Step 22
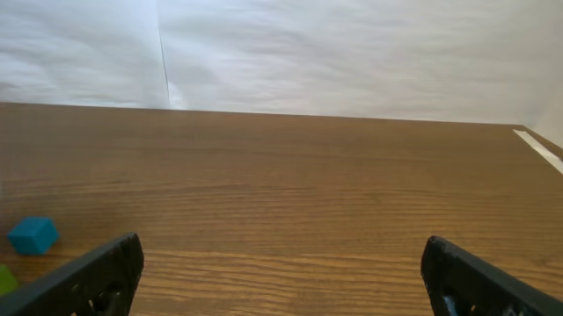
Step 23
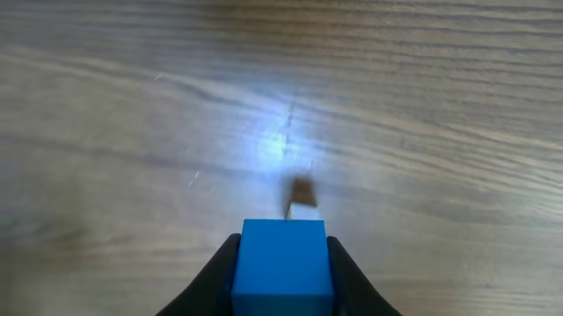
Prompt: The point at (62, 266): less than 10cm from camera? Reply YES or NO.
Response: NO

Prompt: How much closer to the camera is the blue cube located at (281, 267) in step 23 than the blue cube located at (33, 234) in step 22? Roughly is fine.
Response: 21cm

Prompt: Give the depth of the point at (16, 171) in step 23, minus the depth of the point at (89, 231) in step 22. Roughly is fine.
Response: -7cm

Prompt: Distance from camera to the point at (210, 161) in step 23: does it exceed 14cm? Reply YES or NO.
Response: YES

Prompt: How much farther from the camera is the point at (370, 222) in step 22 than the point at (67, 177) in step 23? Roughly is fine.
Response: 11cm

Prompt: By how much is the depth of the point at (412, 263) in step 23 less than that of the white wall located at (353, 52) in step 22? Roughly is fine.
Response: 27cm

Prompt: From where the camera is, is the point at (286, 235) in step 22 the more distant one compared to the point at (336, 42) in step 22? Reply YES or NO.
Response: NO

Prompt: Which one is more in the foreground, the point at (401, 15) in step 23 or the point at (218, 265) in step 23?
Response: the point at (218, 265) in step 23

